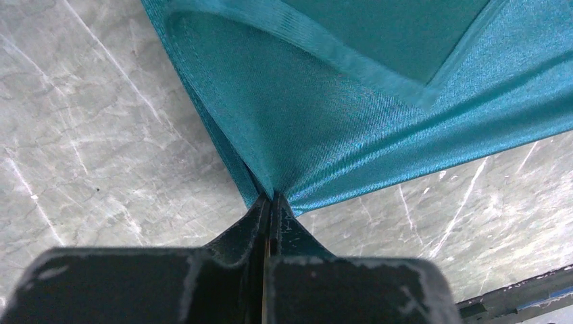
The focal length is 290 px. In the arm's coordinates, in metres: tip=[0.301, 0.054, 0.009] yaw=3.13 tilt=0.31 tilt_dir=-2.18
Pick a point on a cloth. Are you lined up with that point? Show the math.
Cloth: pixel (355, 94)
Where the gripper would land: (273, 194)
Error right in the picture ≈ 0.035 m
Error up in the picture ≈ 0.053 m
Picture right, in the arm's axes = (cos(yaw), sin(yaw)) = (cos(3.13), sin(3.13)) = (-1.000, 0.012)
Picture up, in the arm's axes = (-sin(yaw), cos(yaw)) = (-0.012, -1.000)
Move = error right · picture right + error up · picture up = 0.035 · (-1.000, 0.012) + 0.053 · (-0.012, -1.000) = (-0.036, -0.053) m
Target = tip + move = (0.301, 0.054) + (-0.036, -0.053) = (0.265, 0.001) m
Length of the move = √((-0.036)² + (-0.053)²) = 0.064 m
Lined up (within 0.02 m)? 0.064 ≥ 0.02, so no
